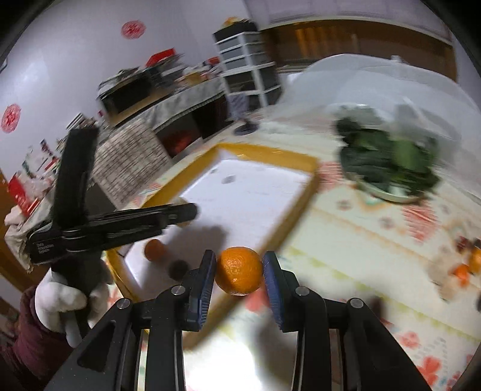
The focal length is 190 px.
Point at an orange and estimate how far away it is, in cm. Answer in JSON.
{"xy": [239, 270], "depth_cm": 11.0}
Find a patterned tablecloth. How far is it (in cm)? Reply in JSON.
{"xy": [376, 229], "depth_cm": 19.0}
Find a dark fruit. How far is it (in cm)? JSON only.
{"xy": [178, 268], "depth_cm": 21.3}
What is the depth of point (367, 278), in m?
0.156
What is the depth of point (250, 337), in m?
0.155
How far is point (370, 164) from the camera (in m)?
0.202
